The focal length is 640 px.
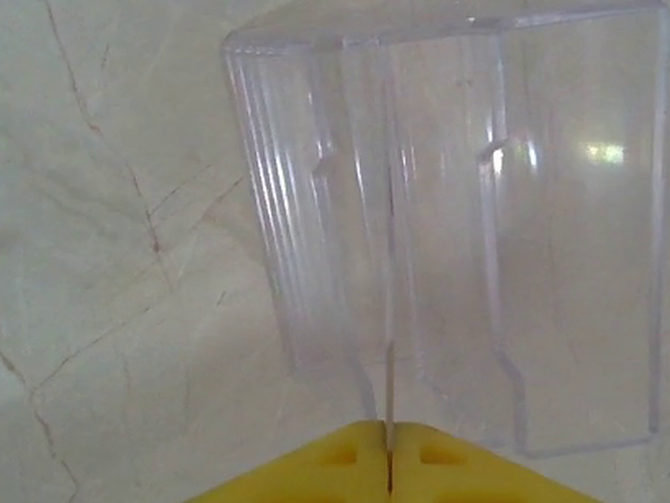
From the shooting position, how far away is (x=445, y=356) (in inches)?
8.17

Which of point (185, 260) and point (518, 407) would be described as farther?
point (518, 407)

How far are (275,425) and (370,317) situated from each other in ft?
0.154

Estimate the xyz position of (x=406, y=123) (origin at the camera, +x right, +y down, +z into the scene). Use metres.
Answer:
(0.020, -0.036, 0.175)

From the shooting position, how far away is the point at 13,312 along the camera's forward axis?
182 millimetres

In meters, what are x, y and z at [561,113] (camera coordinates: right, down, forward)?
(0.066, -0.040, 0.181)

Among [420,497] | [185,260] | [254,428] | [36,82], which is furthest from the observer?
[254,428]

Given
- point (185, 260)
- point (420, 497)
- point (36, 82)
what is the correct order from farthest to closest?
point (185, 260) → point (36, 82) → point (420, 497)

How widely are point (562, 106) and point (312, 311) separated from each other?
3.74 inches

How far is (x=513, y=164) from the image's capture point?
0.606 ft

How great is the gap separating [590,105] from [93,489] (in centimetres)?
19.1

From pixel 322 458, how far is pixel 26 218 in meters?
0.126

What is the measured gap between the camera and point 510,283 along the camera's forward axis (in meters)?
0.200

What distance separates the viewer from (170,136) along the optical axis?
170 millimetres

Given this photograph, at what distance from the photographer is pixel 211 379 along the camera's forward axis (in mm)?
199

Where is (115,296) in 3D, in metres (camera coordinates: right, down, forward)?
(-0.061, 0.012, 0.184)

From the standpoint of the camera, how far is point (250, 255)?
0.608 ft

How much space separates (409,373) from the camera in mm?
208

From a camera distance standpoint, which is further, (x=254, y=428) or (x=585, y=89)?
(x=254, y=428)

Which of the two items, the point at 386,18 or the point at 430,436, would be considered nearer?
the point at 430,436

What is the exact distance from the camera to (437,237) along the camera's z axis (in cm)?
19.0

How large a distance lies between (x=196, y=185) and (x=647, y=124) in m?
0.134
